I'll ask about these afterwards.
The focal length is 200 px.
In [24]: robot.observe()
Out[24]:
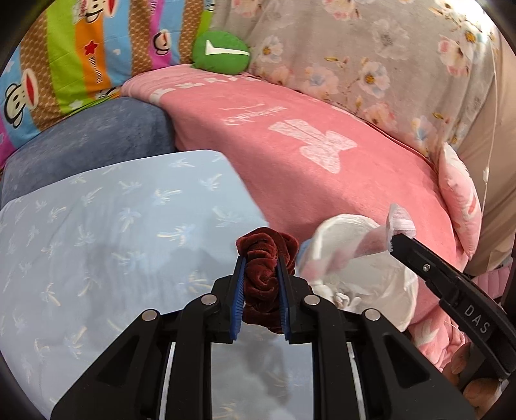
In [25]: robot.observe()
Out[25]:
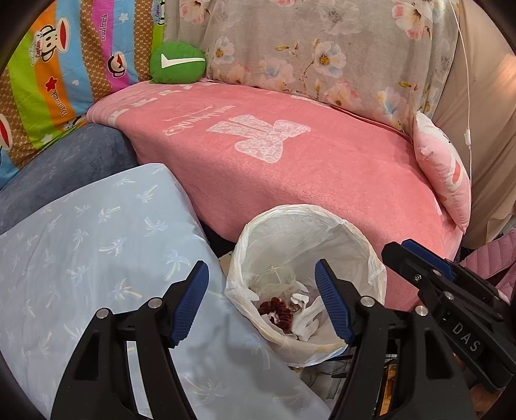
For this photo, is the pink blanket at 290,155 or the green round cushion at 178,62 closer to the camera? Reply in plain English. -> The closer one is the pink blanket.
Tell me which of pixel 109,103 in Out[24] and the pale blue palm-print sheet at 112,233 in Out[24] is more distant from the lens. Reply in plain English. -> Pixel 109,103 in Out[24] is the farther one.
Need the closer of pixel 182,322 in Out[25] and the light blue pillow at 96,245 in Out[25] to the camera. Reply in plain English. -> Closer: pixel 182,322 in Out[25]
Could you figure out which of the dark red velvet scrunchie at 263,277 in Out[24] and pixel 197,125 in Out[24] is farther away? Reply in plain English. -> I think pixel 197,125 in Out[24].
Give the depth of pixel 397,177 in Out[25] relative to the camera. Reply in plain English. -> It's 447 mm away.
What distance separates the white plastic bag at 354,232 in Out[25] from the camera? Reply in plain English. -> Roughly 332 mm.
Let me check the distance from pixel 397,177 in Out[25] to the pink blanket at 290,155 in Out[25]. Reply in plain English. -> Approximately 311 mm.
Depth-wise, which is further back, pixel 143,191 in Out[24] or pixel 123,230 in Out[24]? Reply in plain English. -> Pixel 143,191 in Out[24] is the more distant one.
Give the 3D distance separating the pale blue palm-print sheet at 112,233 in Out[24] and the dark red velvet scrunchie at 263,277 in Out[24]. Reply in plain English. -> Looks like 275 mm.
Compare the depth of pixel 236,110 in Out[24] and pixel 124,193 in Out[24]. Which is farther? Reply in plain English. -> Probably pixel 236,110 in Out[24].
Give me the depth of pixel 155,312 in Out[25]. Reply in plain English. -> Estimated at 69 mm.
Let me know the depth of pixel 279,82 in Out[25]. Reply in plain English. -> The depth is 848 mm.
